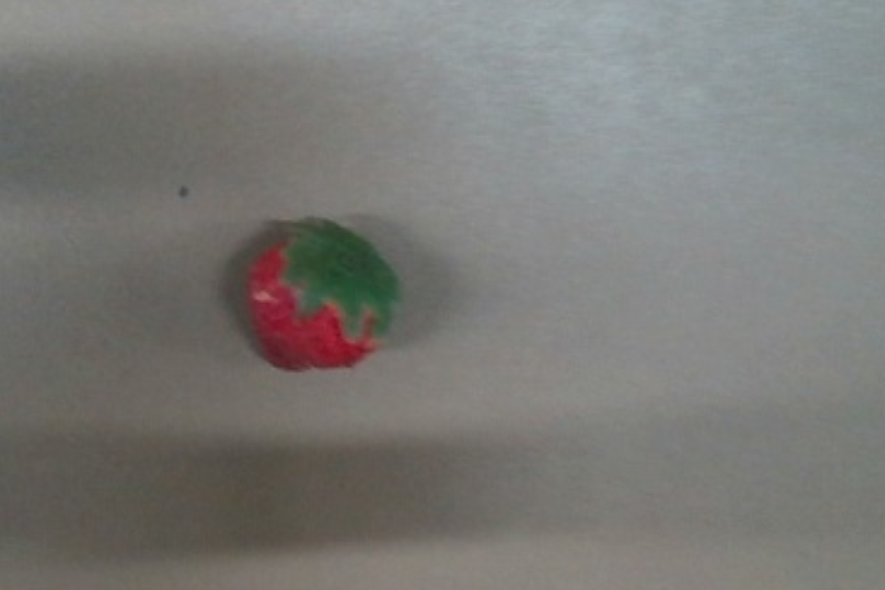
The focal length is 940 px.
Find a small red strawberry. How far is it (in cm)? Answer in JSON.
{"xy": [322, 288], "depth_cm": 20.0}
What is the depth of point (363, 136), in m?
0.214
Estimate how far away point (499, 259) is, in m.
0.220
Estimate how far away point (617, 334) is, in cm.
22.3
